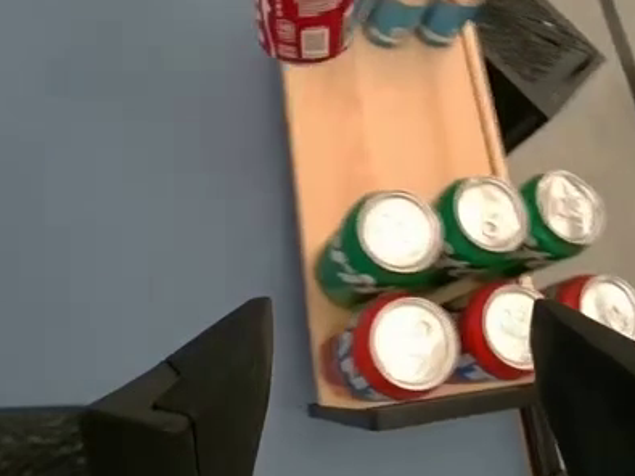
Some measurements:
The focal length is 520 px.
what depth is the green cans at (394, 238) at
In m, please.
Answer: 0.33 m
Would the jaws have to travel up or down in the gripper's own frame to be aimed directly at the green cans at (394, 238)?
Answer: down
